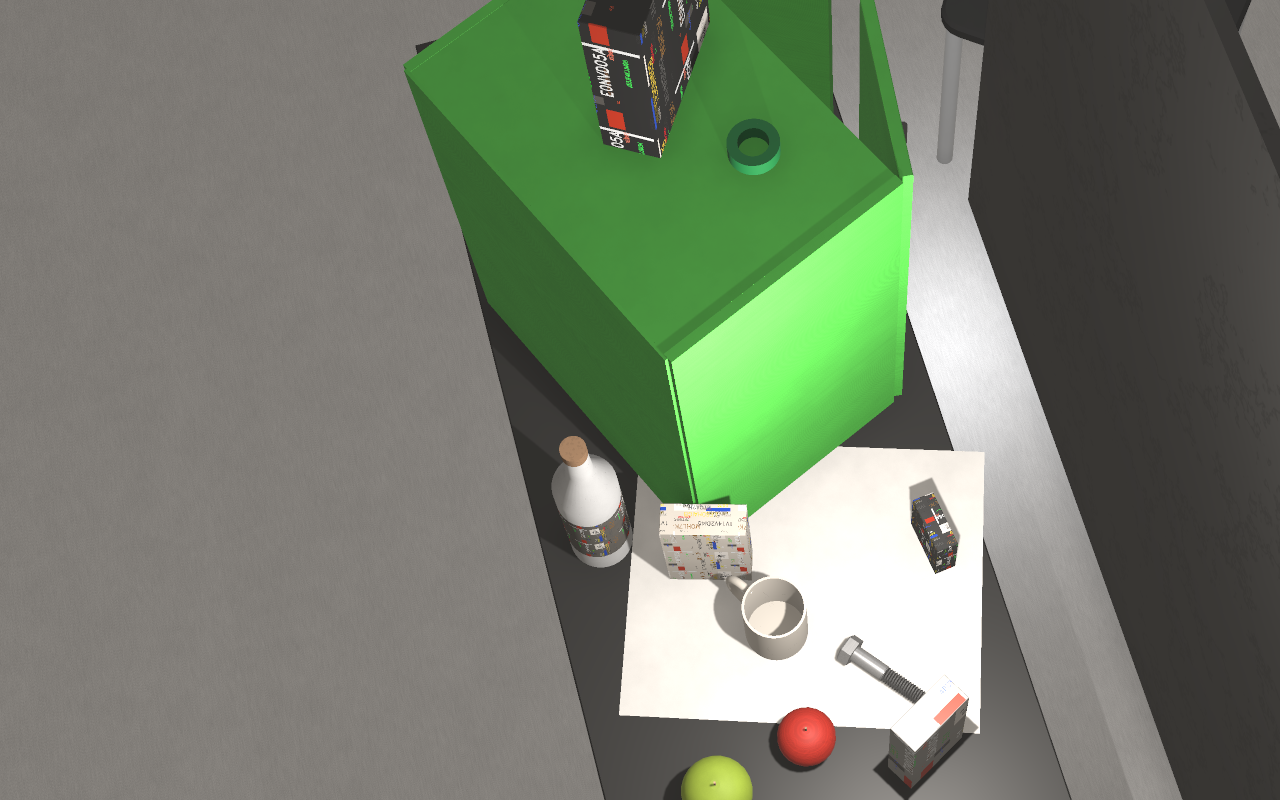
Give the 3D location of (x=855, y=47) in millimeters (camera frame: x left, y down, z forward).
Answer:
(-389, -637, 3980)

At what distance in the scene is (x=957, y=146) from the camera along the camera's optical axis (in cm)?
388.5

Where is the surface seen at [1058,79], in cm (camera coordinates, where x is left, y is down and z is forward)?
(-56.3, -43.1, 296.5)

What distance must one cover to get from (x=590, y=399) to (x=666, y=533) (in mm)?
227

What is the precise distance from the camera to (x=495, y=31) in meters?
2.293

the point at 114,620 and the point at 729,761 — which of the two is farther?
the point at 114,620

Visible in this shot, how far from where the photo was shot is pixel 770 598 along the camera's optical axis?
8.569ft

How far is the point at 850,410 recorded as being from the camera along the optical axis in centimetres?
262.1

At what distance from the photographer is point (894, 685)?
2.556 meters

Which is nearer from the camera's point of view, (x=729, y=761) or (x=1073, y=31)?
(x=729, y=761)

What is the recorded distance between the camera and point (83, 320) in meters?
3.909

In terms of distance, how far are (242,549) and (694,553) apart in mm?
1377

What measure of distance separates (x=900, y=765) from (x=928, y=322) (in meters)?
1.411

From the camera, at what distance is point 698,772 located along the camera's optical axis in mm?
2487

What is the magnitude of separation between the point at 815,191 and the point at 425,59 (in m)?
0.434

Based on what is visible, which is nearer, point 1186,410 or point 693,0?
point 693,0

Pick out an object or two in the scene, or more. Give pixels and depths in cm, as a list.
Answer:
- mug [772,615]: 261.6 cm
- bottle [591,505]: 248.1 cm

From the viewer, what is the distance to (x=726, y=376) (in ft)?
7.413
